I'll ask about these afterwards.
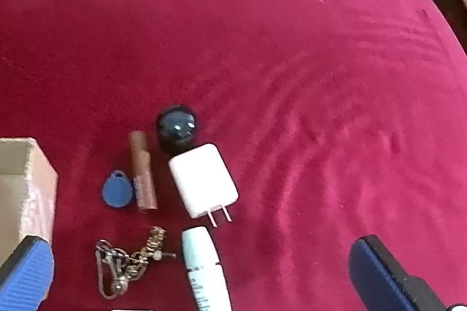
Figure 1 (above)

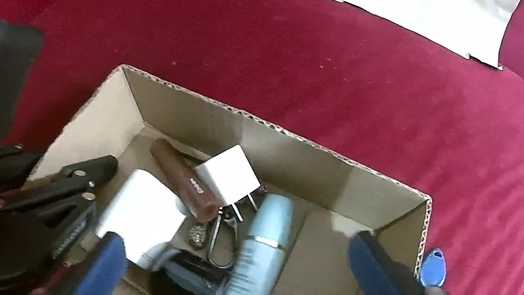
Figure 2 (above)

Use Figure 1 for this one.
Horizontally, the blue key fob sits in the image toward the left.
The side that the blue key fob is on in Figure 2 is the right.
